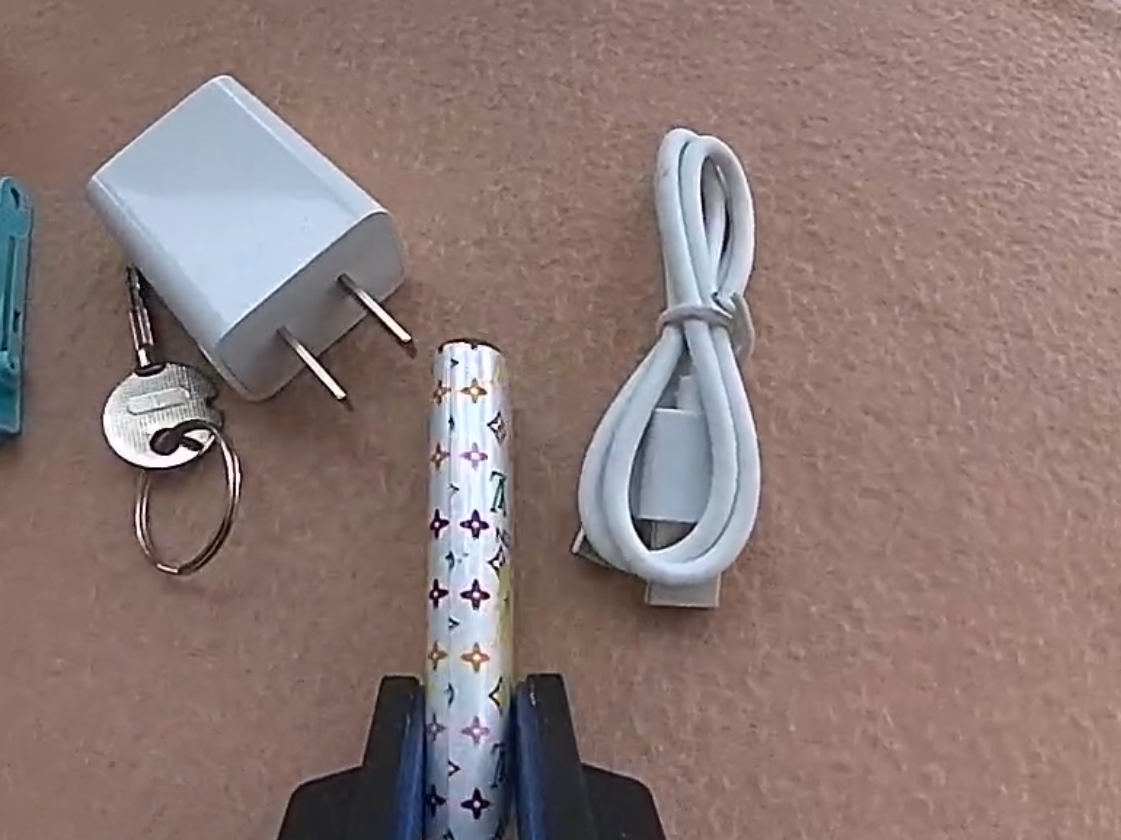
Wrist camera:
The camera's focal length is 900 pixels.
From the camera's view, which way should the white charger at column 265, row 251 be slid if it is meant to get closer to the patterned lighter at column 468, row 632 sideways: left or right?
Right.
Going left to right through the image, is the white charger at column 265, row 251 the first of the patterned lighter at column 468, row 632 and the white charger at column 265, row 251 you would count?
Yes.
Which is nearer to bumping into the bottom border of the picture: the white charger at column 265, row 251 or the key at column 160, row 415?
The key.
